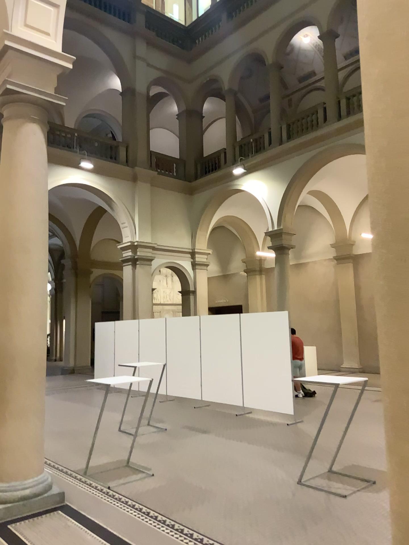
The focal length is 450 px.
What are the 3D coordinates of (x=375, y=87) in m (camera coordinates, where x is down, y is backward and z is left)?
(-0.63, -1.59, -0.60)

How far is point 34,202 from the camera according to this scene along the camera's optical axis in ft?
15.8

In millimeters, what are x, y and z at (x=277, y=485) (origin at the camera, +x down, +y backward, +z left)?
(2265, -4688, -758)

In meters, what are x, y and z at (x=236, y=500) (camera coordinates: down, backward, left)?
(2.24, -4.34, -0.31)

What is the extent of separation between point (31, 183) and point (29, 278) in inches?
40.6

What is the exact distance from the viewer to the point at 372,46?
160cm

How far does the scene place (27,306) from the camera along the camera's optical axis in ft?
15.0

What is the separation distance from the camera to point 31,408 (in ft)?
14.8

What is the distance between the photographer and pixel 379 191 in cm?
155

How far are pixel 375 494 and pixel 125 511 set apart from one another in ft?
7.85

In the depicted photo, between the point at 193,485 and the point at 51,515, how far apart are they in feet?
4.63

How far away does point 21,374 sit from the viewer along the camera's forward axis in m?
4.45

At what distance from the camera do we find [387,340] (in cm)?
146

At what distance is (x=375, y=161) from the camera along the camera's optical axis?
5.17 feet

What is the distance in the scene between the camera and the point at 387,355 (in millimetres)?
1458
